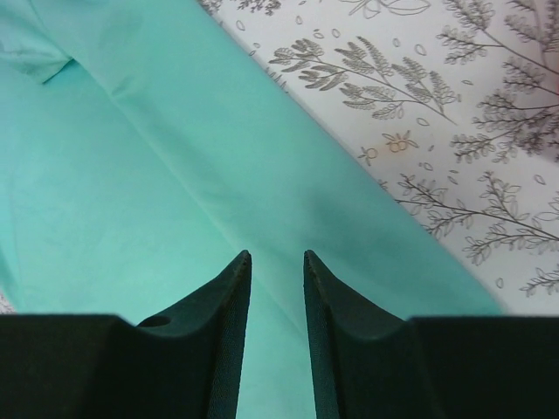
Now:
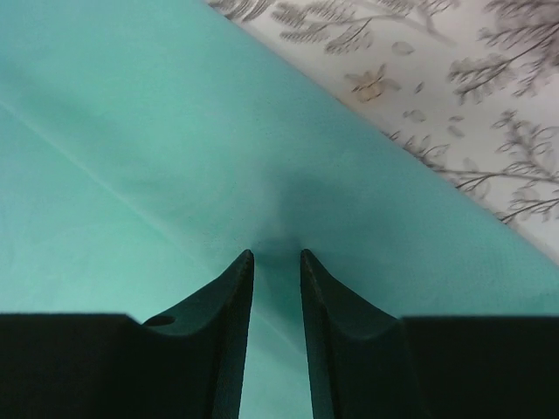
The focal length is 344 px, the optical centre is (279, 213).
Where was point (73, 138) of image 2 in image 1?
[184, 149]
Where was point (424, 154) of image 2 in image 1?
[430, 193]
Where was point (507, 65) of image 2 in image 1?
[488, 142]
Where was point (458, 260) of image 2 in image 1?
[447, 271]
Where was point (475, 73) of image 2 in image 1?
[468, 144]
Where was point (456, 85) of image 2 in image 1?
[455, 150]
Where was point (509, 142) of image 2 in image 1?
[488, 192]
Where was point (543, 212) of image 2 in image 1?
[509, 243]
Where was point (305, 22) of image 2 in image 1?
[360, 97]
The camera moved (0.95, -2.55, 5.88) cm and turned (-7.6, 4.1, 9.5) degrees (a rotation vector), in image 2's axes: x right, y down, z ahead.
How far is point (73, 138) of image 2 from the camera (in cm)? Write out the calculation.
Match in image 1: (184, 149)
Lens distortion: small
Without the rotation = (184, 149) rotated by (7.6, -4.1, -9.5) degrees = (140, 118)
Parallax in x = 140 - 73 = 67 px
Pixels from centre = 140 - 279 = -139 px
Depth = (focal length × move right - pixels from centre × move ahead) / parallax = (344 × 0.95 - (-139) × 5.88) / 67 = (326.8 - (-817.32)) / 67 = 1144.12 / 67 = 17.1 cm
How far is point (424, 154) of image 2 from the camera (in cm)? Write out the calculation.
Match in image 1: (430, 193)
Lens distortion: small
Without the rotation = (430, 193) rotated by (7.6, -4.1, -9.5) degrees = (395, 125)
Parallax in x = 395 - 424 = -29 px
Pixels from centre = 395 - 279 = 116 px
Depth = (focal length × move right - pixels from centre × move ahead) / parallax = (344 × 0.95 - 116 × 5.88) / (-29) = (326.8 - 682.08) / (-29) = -355.28 / (-29) = 12.3 cm
